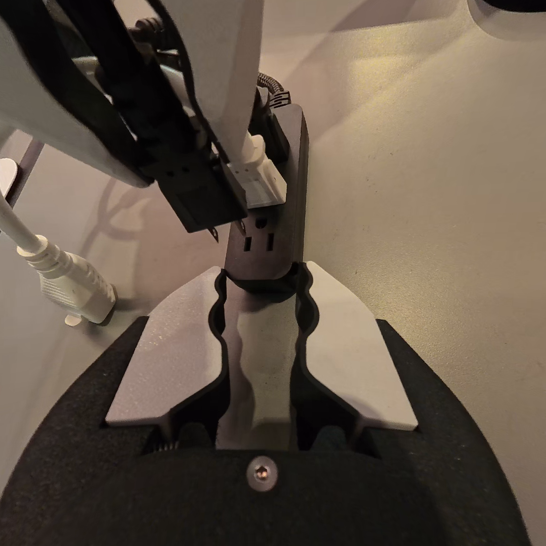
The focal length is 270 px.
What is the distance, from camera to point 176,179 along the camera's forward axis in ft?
0.27

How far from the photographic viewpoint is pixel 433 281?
13.9 centimetres

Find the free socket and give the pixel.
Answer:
(259,242)

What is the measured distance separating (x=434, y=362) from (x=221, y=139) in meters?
0.13

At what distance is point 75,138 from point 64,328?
0.557ft

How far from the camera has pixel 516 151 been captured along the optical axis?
15.6cm

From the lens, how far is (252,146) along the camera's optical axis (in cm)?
11.5

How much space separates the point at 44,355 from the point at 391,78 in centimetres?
30.9

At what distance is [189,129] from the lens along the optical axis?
0.07 m

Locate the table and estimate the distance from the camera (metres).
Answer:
(429, 209), 0.155 metres

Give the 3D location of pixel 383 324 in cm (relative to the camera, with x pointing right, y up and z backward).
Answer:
(3.7, -1.8, -9.1)

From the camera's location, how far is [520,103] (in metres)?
0.17

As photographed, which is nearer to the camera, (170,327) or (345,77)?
(170,327)

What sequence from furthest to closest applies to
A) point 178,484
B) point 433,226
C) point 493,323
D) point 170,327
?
1. point 433,226
2. point 493,323
3. point 170,327
4. point 178,484

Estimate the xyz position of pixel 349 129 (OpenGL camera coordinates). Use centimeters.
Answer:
(5.2, 9.8, -19.0)

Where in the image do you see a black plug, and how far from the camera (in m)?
(209, 206), 0.094 m

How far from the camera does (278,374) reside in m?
0.14

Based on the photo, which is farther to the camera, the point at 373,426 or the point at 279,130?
the point at 279,130

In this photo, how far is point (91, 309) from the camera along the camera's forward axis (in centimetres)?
16.0

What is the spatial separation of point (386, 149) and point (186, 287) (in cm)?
15.3
